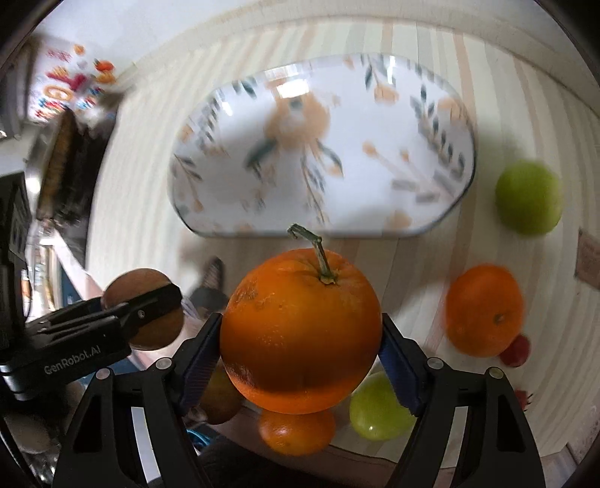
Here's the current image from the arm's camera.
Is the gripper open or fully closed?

Partly open, around an orange fruit

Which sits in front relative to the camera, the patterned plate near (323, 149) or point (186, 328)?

The patterned plate near (323, 149)

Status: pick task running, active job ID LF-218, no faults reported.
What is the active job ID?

LF-218

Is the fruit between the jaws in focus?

Yes, it looks fairly sharp

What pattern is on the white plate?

Flowers and leaves

